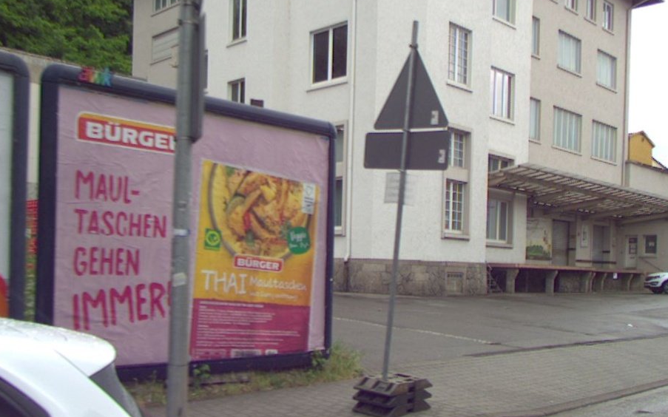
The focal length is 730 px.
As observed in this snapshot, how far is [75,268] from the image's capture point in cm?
660

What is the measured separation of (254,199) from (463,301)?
52.8 ft

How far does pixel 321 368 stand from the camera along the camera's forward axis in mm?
8903

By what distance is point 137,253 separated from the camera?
7.11 meters

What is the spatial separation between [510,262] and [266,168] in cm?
2419

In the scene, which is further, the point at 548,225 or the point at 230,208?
the point at 548,225

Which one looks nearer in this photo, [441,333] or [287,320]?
[287,320]

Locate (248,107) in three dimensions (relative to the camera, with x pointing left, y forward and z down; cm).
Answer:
(95, 812, -106)

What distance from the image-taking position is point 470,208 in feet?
93.4

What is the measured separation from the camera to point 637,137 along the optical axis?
50007 mm

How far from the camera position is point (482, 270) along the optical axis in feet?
94.8

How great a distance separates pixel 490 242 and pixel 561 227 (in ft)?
35.4

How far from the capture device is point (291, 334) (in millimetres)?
8543

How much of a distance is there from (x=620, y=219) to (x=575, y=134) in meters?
7.28

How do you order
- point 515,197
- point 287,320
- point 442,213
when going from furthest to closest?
point 515,197 > point 442,213 > point 287,320

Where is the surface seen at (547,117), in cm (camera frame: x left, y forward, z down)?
(-1113, 4057, -450)

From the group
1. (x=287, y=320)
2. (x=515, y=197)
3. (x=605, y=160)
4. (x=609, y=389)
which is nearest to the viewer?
(x=287, y=320)

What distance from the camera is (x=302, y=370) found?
8675 millimetres

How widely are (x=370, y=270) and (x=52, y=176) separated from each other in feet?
66.0

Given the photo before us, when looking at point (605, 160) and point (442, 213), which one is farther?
point (605, 160)

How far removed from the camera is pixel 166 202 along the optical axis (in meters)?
7.42

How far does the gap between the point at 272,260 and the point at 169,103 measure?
2120 millimetres

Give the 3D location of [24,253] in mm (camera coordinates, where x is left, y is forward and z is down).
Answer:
(2695, 6165, 369)
